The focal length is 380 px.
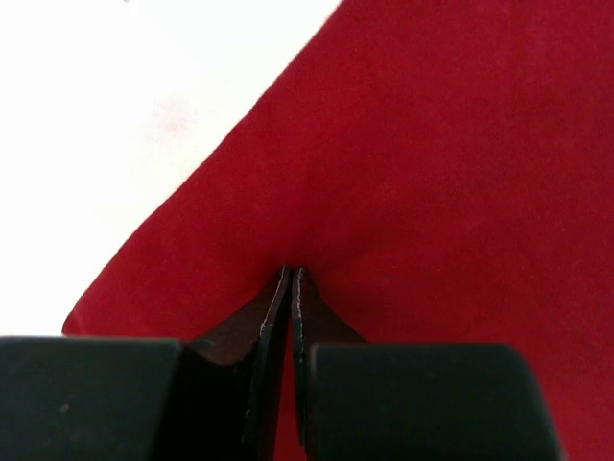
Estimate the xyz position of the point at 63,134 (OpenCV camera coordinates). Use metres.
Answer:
(-0.099, -0.041, 0.152)

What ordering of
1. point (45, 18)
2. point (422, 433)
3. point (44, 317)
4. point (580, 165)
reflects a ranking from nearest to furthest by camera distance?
1. point (422, 433)
2. point (580, 165)
3. point (45, 18)
4. point (44, 317)

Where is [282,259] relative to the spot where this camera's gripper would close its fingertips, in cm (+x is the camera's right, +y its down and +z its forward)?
(-0.3, -0.8, -0.9)

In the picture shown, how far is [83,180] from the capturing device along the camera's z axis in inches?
6.12

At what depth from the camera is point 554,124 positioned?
0.397 ft

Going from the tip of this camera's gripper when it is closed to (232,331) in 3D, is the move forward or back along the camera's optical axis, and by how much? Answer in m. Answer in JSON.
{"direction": "back", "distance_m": 0.064}

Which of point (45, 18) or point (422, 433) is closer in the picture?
point (422, 433)

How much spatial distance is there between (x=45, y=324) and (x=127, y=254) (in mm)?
63

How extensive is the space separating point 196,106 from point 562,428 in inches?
7.34

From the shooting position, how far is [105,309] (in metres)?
0.155

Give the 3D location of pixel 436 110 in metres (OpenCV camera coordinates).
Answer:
(0.043, -0.042, 0.125)

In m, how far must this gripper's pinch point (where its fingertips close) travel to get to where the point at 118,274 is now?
0.071

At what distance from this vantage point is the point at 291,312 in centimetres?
10.0

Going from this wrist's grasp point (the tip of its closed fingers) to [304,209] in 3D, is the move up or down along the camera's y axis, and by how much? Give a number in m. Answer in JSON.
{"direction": "up", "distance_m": 0.026}

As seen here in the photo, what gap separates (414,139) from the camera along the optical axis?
0.418 feet

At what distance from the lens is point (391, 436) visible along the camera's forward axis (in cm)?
3.0

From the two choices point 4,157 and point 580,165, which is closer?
point 580,165

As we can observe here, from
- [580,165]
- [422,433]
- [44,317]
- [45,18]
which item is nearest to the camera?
[422,433]

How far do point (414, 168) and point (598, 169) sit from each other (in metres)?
0.059

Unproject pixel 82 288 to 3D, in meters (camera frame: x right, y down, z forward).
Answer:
(-0.101, 0.023, 0.167)

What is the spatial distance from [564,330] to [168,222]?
15.2 centimetres

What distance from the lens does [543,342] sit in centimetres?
13.5

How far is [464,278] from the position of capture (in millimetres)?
133

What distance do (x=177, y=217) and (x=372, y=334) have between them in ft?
0.285

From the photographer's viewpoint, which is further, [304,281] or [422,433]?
[304,281]

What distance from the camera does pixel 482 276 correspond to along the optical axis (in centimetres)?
13.2
